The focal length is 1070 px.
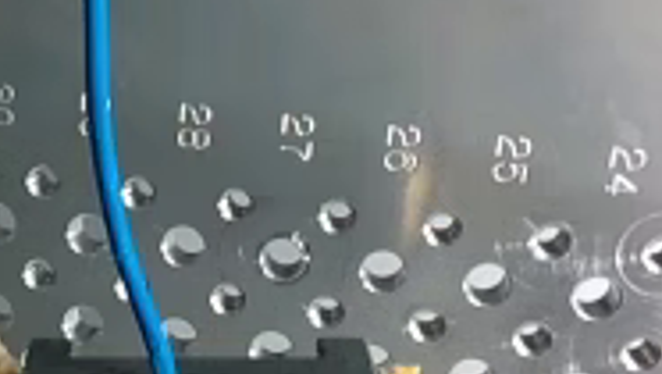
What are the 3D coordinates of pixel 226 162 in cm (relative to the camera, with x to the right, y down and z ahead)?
(-2.0, -0.5, 21.0)

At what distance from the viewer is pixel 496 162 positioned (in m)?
0.21

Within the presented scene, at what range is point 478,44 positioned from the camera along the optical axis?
0.20 meters

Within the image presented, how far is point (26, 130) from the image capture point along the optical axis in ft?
0.69

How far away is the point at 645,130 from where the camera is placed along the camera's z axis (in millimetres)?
206

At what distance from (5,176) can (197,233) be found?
0.04 metres

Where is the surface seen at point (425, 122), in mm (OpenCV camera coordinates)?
(17, -12, 207)

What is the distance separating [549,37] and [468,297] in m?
0.05

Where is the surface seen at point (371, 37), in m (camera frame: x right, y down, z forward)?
(0.007, -0.028, 0.204)

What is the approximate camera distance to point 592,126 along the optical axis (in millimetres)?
206

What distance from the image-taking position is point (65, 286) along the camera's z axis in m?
0.22

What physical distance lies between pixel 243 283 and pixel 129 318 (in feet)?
0.08

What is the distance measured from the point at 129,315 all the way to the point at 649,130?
4.16 inches

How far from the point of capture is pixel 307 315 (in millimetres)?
217

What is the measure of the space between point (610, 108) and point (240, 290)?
7.8 centimetres

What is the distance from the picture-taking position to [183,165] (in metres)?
0.21

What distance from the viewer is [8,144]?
211mm

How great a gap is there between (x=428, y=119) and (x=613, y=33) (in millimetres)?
35
